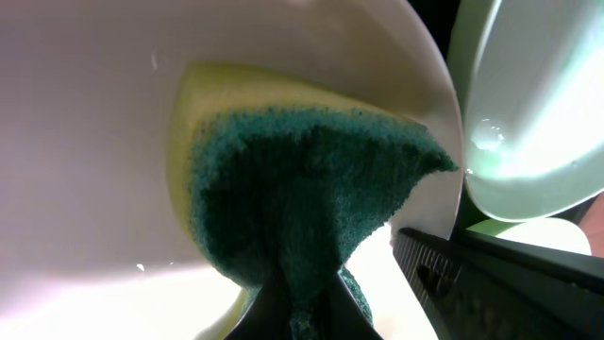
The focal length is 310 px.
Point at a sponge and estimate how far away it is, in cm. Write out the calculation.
Position in the image: (298, 164)
Edge pixels: (182, 79), (365, 236)
Apparent size = √((365 - 182)² + (236 - 79)²) = 241 px
Physical size ≈ 6.6 cm
Depth = focal length × physical size / apparent size = 310 × 6.6 / 241 = 8.5 cm
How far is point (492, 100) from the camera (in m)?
0.114
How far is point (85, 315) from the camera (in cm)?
11.1
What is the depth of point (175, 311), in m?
0.119
